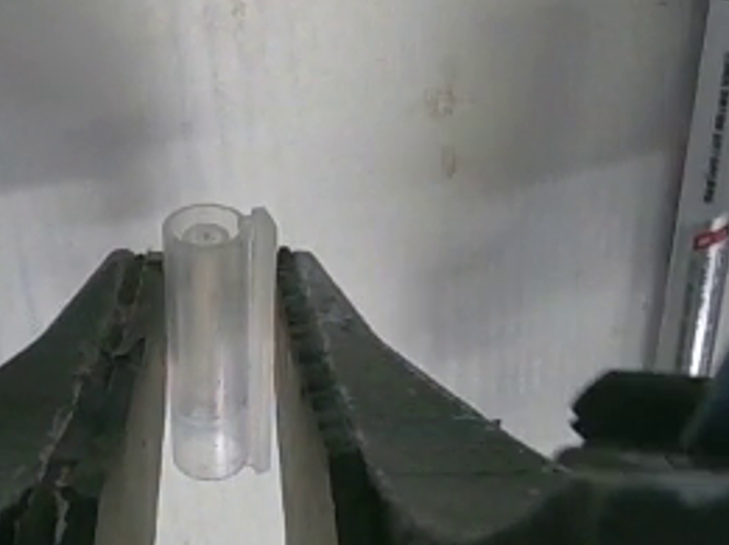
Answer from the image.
Input: distance camera the surface at 453,104
In centimetres, please. Round it. Spell it out.
Output: Nineteen centimetres.
Input: What's the distance to the surface at 688,280 from the camera position, in centimetres? Round it. Spell it out.
Output: Twenty-two centimetres.
Input: Compare the depth of the surface at 23,280 and the surface at 546,333. Which is farther?
Output: The surface at 546,333.
Input: The surface at 498,90 or the surface at 40,345: which one is nearer the camera?
Output: The surface at 40,345.
Input: If you stretched a string from the surface at 40,345 straight to the surface at 688,280, how long would it be, in centimetres? Round it. Spell it out.
Output: Fifteen centimetres.
Input: How far do you reckon the surface at 23,280 is from the surface at 498,90, in centimetres? Round it. Spell it out.
Output: Eight centimetres.
Input: Estimate the distance between the camera and the surface at 601,18. In centimetres, please. Round it. Spell it out.
Output: Nineteen centimetres.
Input: Estimate the real-world distance between the surface at 546,333 and the surface at 601,18. In centimetres, please. Round it. Spell it out.
Output: Seven centimetres.
